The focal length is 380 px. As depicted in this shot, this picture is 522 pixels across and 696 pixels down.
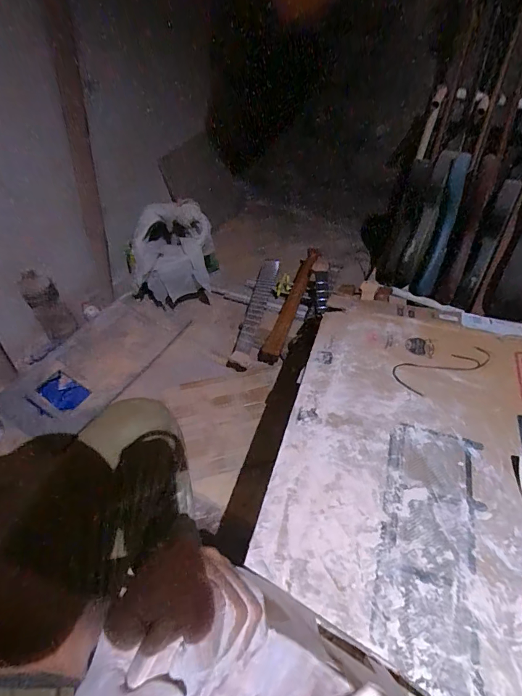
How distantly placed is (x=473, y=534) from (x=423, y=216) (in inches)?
38.71

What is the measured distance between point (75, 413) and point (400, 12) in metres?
1.322

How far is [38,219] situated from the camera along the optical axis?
116.2 centimetres

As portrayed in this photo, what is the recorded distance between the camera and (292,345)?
4.146ft

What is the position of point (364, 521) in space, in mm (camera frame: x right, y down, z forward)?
(160, 270, 590)

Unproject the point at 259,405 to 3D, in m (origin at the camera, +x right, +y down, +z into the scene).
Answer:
(-0.005, 0.178, 1.173)

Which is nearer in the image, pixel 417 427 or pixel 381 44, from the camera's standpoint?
pixel 417 427

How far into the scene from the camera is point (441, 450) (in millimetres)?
661

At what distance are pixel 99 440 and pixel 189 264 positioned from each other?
3.115ft

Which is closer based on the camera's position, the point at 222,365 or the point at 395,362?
the point at 395,362

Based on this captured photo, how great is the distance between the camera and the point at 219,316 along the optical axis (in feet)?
4.635

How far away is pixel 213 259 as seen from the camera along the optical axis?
1364mm

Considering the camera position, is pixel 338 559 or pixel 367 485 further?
pixel 367 485

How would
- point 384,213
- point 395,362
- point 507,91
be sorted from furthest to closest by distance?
point 384,213 > point 507,91 > point 395,362

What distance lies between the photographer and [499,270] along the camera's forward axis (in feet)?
3.968

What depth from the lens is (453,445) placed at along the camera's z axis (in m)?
0.666

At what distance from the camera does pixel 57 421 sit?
113.9 cm

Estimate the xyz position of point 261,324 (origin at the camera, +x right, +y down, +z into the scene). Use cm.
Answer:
(0.3, -8.0, 131.6)

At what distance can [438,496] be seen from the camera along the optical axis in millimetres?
610

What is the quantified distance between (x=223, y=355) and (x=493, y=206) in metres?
0.979

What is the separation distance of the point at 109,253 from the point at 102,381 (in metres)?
0.433

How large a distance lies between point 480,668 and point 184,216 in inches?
51.36

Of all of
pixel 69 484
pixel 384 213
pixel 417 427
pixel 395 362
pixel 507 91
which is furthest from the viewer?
pixel 384 213
